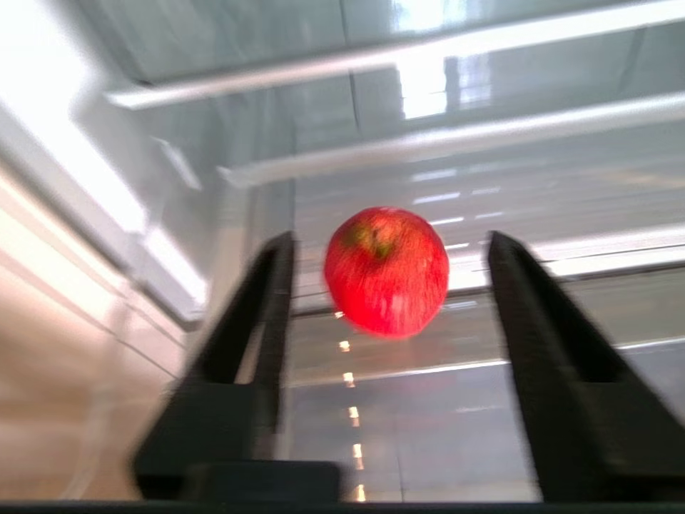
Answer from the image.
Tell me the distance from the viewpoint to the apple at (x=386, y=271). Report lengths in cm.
26.2 cm
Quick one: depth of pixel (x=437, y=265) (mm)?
268 mm
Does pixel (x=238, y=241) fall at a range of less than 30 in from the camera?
Yes
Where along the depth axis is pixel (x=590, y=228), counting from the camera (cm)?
33.7 cm
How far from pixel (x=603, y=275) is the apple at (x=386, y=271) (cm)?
22.4 cm
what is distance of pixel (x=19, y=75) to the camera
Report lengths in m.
0.216 m
